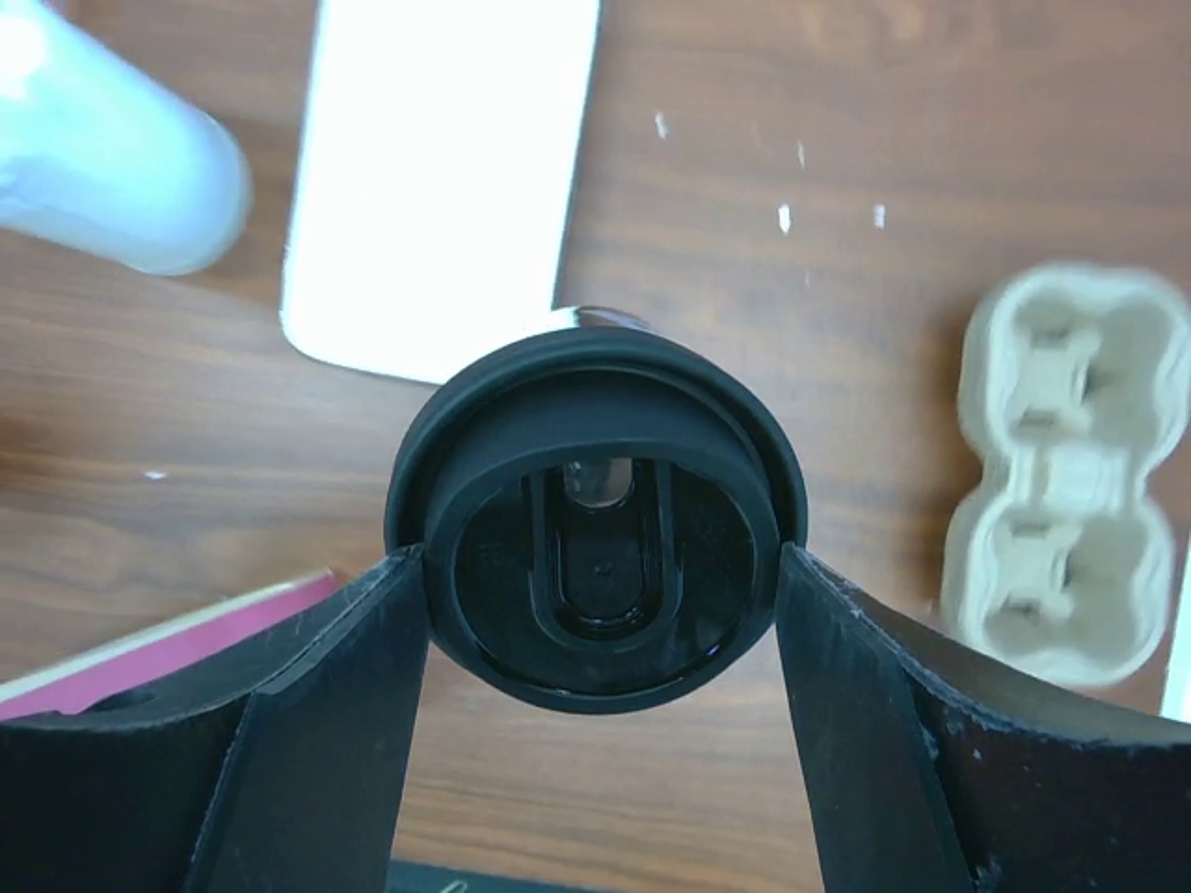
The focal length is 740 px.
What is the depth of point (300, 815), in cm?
7.5
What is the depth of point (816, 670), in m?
0.106
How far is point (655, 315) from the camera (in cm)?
44.7
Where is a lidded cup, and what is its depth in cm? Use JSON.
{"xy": [596, 521], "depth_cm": 14.7}
